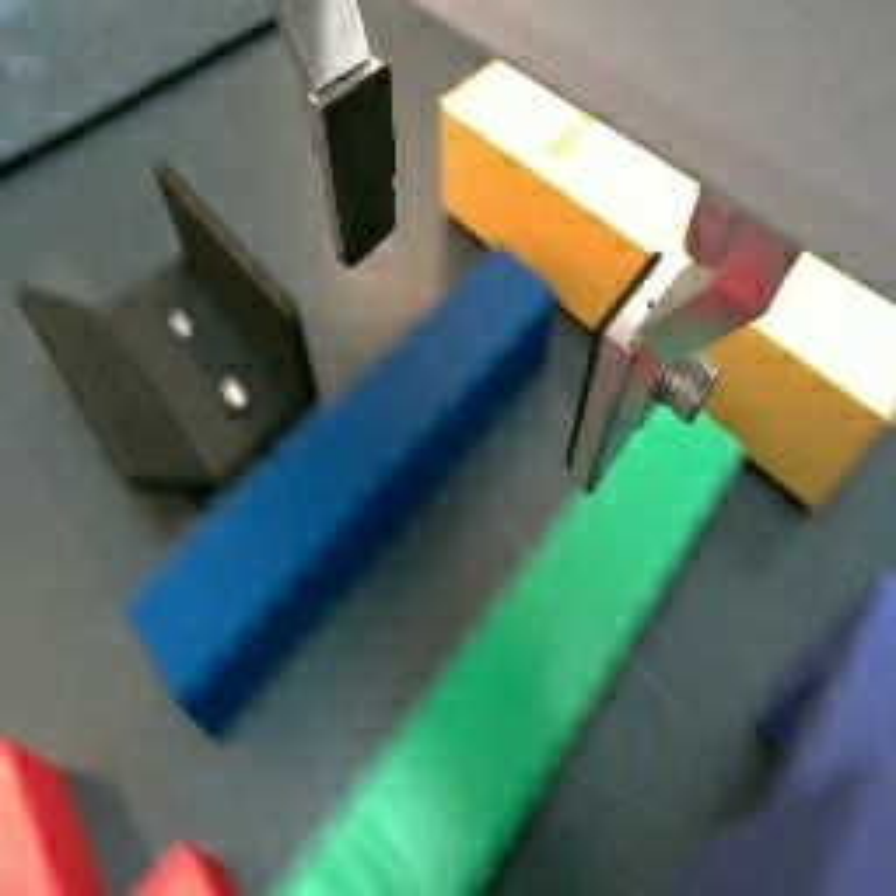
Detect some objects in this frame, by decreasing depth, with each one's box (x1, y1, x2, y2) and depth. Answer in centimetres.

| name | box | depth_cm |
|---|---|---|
| black metal bracket | [21, 164, 315, 494] | 27.9 |
| yellow block | [441, 63, 896, 508] | 21.3 |
| blue block | [130, 252, 553, 732] | 19.5 |
| green block | [273, 413, 742, 896] | 16.2 |
| blue block | [760, 574, 896, 791] | 14.1 |

